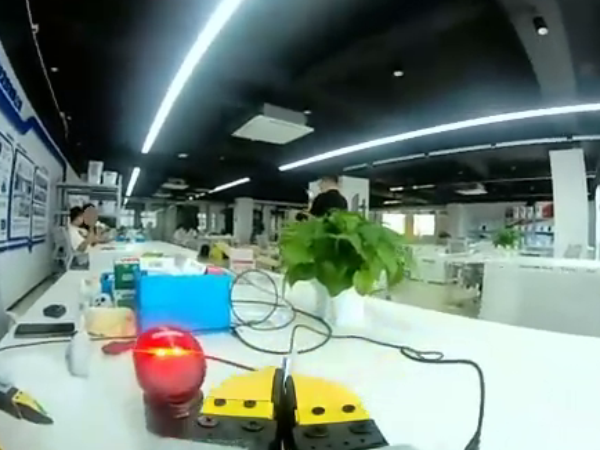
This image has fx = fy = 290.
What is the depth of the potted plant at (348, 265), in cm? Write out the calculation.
Actual size ~ 23.4 cm
Edges: (311, 218), (369, 292)
Size in the image = sqrt((369 - 311)**2 + (292 - 218)**2) = 94 px
Distance = focal length * actual size / size in the image = 290 * 23.4 / 94 = 72.2 cm
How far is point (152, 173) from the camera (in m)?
5.746
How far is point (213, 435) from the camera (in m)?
0.060
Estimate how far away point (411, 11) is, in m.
1.706
